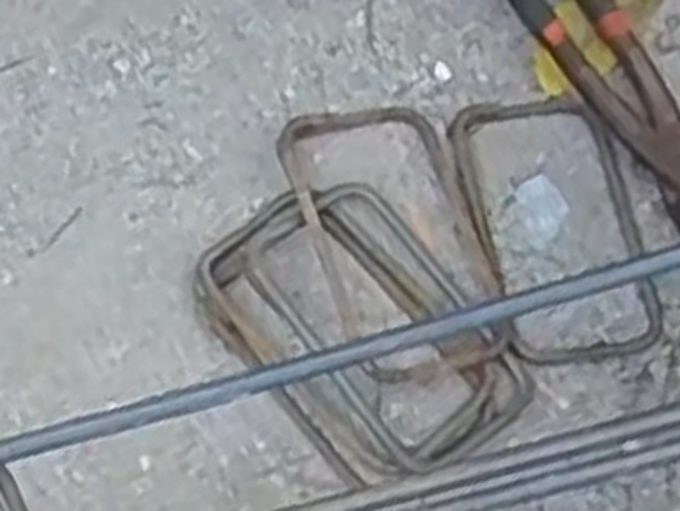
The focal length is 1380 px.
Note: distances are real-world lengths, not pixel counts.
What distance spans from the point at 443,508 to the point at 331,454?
0.19 m

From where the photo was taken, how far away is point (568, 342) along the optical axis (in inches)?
22.72

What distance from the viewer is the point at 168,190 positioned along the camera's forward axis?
57.6 centimetres

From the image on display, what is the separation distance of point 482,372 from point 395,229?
6.9 cm

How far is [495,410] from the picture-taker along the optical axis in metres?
0.56

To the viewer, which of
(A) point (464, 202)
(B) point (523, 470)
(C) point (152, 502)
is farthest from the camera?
(A) point (464, 202)

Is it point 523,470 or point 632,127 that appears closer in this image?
point 523,470

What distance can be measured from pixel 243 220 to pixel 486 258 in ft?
0.34

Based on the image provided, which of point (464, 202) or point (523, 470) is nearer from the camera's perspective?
point (523, 470)

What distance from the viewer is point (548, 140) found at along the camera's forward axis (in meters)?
0.61

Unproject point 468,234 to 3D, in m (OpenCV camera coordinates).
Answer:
(0.054, -0.008, 0.582)

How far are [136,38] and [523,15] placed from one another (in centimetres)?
17.0

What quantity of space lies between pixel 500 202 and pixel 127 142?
162 millimetres

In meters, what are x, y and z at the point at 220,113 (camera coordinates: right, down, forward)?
(-0.051, -0.061, 0.594)

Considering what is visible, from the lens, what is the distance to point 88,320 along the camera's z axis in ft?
1.82

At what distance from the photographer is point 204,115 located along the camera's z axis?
59.2cm

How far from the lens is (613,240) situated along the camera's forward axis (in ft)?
1.96

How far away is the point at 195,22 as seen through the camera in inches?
23.77

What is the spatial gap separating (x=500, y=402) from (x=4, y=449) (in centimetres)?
25.1

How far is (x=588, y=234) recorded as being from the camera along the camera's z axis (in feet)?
1.96

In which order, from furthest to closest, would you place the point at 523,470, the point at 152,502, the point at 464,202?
the point at 464,202 > the point at 152,502 > the point at 523,470

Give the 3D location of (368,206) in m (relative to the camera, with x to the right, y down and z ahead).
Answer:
(0.012, -0.020, 0.576)

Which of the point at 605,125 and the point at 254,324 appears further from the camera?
the point at 605,125
